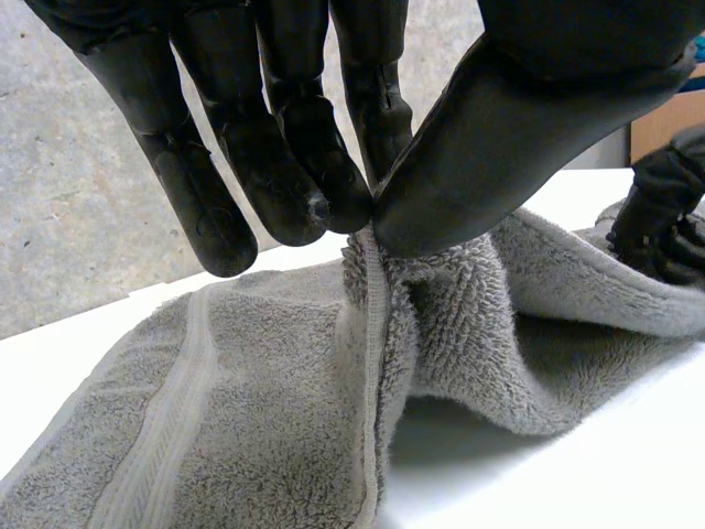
**Question:** Distance of pixel (422, 100) from camera < 35 centimetres?
(A) Yes (B) No
**Answer:** B

**Question:** Is pixel (259, 261) nearer than 110 centimetres to the camera or not?
(A) No (B) Yes
**Answer:** B

**Question:** Which is the closer of the two, pixel (8, 111) or pixel (588, 174)?
(A) pixel (588, 174) (B) pixel (8, 111)
**Answer:** B

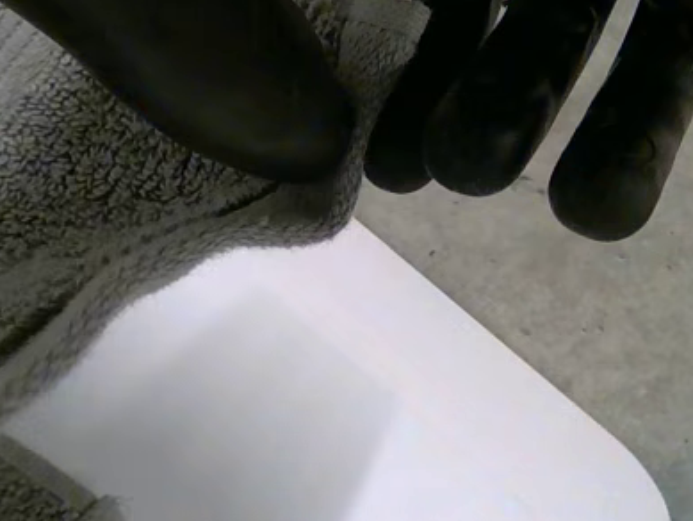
**Question:** Distance of pixel (480, 396) from camera < 23 centimetres?
(A) No (B) Yes
**Answer:** A

**Question:** Is pixel (624, 418) nearer than 100 centimetres to the camera or not?
(A) No (B) Yes
**Answer:** B

**Question:** Which is the closer of the two, pixel (576, 316) or pixel (163, 352)?
(A) pixel (163, 352) (B) pixel (576, 316)
**Answer:** A

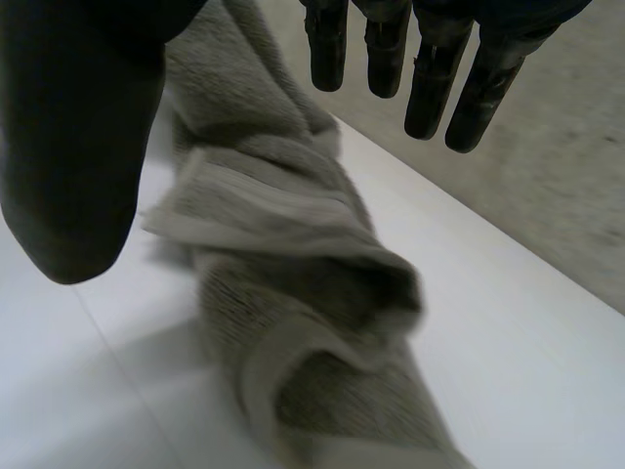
**Question:** Distance of pixel (426, 330) from camera < 10 centimetres?
(A) Yes (B) No
**Answer:** B

**Question:** Is pixel (501, 380) nearer than 16 centimetres to the camera or not?
(A) Yes (B) No
**Answer:** B

**Question:** Which is the closer of the two, pixel (473, 186) or pixel (426, 228)?
(A) pixel (473, 186) (B) pixel (426, 228)
**Answer:** B

